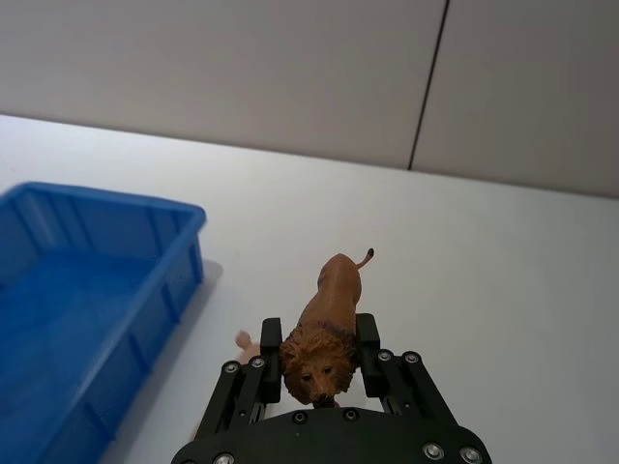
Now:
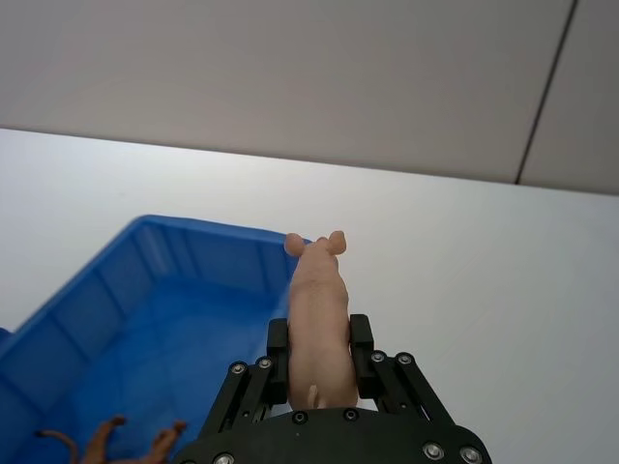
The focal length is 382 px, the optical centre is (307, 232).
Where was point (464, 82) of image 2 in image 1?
[359, 72]
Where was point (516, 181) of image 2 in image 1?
[409, 167]
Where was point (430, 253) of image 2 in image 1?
[324, 227]
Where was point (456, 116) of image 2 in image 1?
[353, 104]
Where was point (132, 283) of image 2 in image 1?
[12, 253]
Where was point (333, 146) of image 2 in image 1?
[242, 130]
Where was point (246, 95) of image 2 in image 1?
[153, 74]
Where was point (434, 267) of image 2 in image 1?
[326, 239]
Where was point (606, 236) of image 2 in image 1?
[476, 213]
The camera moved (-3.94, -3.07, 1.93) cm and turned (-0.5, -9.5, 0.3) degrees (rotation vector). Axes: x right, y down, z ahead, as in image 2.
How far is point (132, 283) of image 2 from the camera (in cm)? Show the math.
Same point in image 1: (12, 253)
Lens distortion: small
With the camera's turn undone = (12, 253) rotated by (0.5, 9.5, -0.3) degrees = (103, 249)
Parallax in y = 249 - 283 = -34 px
Pixels from centre = 249 - 232 = 17 px
Depth = (focal length * move down - pixels from centre * move ahead) / parallax = (382 * (-3.07) - 17 * 1.93) / (-34) = (-1172.74 - 32.81) / (-34) = -1205.55 / (-34) = 35.5 cm
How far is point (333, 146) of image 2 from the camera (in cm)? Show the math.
Same point in image 1: (242, 130)
Lens distortion: small
With the camera's turn undone = (242, 130) rotated by (0.5, 9.5, -0.3) degrees = (305, 128)
Parallax in x = 305 - 333 = -28 px
Pixels from centre = 305 - 307 = -2 px
Depth = (focal length * move right - pixels from centre * move ahead) / parallax = (382 * (-3.94) - (-2) * 1.93) / (-28) = (-1505.08 - (-3.86)) / (-28) = -1501.22 / (-28) = 53.6 cm
